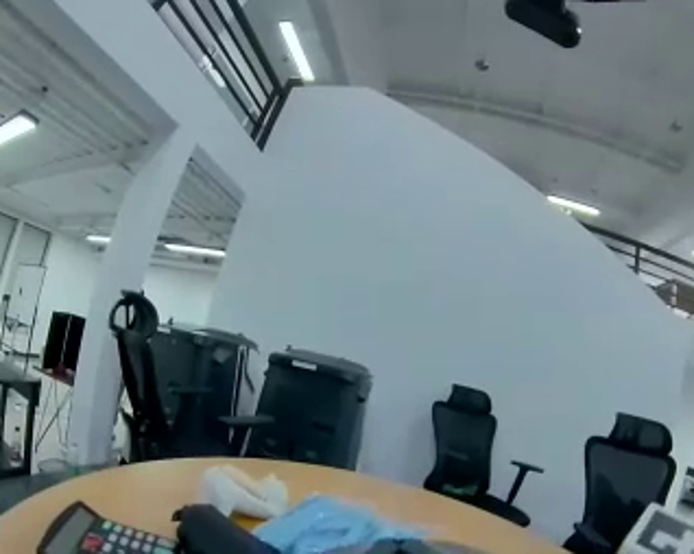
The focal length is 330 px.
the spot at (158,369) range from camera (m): 1.78
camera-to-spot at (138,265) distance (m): 2.13
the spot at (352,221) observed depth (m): 2.71
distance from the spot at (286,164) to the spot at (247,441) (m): 2.38
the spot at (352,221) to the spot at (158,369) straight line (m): 1.74
